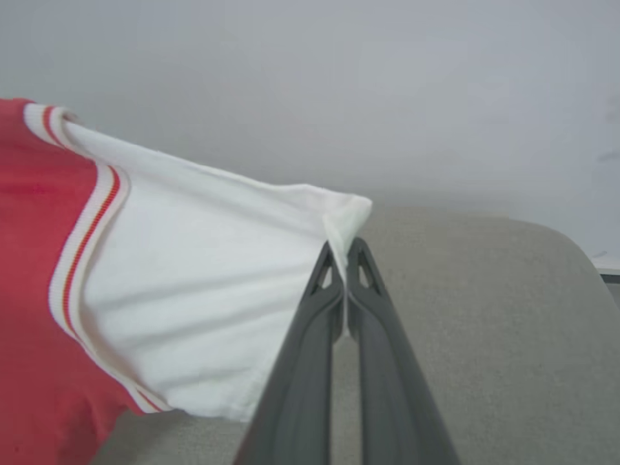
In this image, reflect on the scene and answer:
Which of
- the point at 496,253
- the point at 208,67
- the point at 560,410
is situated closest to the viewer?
the point at 560,410

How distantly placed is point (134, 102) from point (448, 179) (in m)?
0.52

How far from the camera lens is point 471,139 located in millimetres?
470

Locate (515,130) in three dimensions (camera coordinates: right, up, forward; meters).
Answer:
(0.314, 0.157, 0.450)

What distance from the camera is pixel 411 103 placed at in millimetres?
441

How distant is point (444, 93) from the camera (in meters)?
0.42

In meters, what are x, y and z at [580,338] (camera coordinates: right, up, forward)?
(0.280, -0.110, 0.295)

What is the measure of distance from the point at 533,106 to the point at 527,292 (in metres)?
0.28

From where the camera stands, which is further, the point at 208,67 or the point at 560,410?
the point at 208,67

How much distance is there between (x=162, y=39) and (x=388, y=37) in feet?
0.97

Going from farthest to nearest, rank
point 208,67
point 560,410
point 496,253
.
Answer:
point 208,67 → point 496,253 → point 560,410

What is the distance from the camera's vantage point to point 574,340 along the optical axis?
293 millimetres

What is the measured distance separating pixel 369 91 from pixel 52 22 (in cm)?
43.2

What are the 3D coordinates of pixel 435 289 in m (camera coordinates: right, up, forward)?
(0.138, -0.062, 0.337)

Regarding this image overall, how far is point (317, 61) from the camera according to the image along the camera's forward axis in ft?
1.37

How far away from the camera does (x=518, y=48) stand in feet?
1.21

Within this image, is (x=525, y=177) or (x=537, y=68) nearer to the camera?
(x=537, y=68)

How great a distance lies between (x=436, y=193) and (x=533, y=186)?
6.69 inches

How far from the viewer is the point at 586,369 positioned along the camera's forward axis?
275mm

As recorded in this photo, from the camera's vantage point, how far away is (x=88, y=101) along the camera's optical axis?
512 mm

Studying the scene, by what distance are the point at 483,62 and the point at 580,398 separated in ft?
1.31

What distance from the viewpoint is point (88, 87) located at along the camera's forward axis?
0.49m

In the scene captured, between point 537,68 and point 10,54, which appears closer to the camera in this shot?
point 537,68
